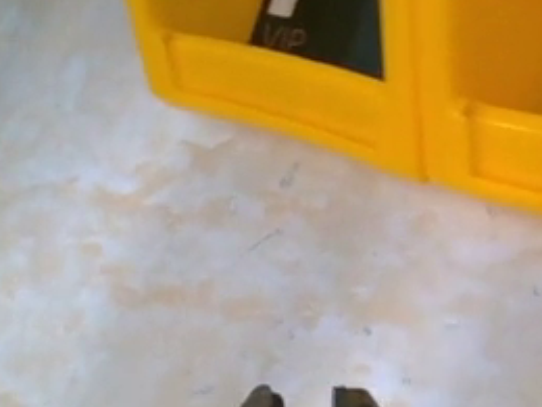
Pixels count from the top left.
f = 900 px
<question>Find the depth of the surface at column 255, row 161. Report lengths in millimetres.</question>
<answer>about 336 mm</answer>
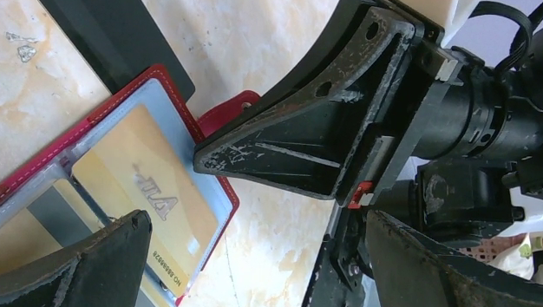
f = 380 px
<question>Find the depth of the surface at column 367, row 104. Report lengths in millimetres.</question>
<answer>about 182 mm</answer>
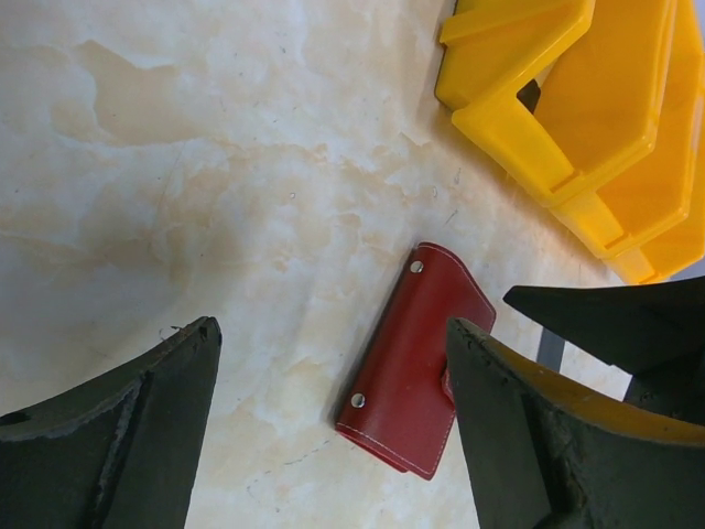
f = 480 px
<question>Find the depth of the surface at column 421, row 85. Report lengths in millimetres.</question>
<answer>about 253 mm</answer>
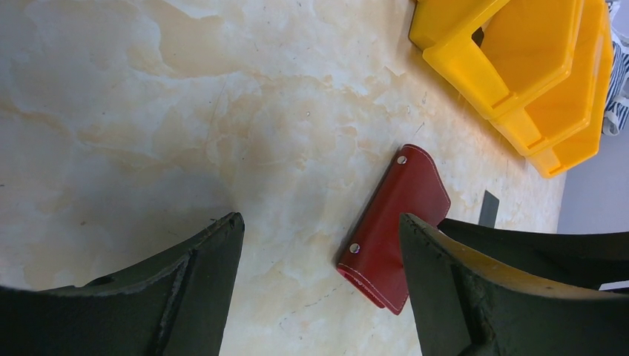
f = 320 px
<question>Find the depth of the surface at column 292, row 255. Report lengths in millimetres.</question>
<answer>about 181 mm</answer>
